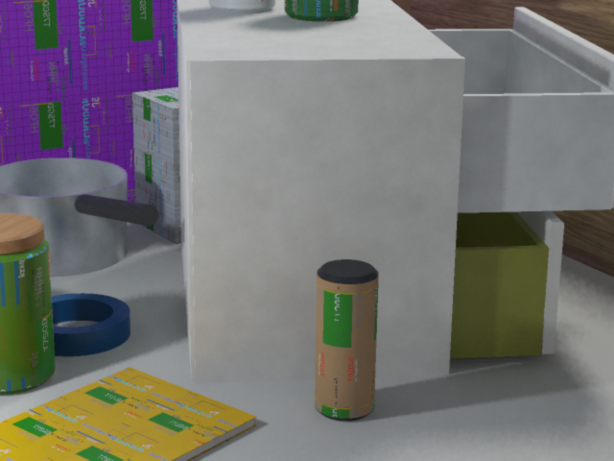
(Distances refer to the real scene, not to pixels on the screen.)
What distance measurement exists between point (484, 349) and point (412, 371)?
0.248 feet

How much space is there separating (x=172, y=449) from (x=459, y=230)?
593 mm

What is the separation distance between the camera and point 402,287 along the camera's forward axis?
118.2 cm

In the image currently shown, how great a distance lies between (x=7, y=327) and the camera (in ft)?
3.724

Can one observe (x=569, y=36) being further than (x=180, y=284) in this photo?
No

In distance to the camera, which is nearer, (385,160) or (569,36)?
(385,160)

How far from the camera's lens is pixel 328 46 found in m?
1.172

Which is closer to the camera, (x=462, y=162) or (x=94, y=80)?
(x=462, y=162)

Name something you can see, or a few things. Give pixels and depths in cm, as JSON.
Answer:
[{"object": "can", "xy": [345, 339], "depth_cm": 109.0}]

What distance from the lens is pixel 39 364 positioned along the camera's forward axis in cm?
116.4

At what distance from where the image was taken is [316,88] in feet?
3.655

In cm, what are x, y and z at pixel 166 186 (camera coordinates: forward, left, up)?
(156.1, 17.1, 5.3)

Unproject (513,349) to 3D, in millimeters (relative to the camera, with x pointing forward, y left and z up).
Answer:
(1232, -199, -114)

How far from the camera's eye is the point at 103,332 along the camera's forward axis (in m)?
1.248

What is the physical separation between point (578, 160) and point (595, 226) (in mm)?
393

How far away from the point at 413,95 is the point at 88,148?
3.273 feet

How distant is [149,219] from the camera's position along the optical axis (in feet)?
4.253

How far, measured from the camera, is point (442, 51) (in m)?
1.156
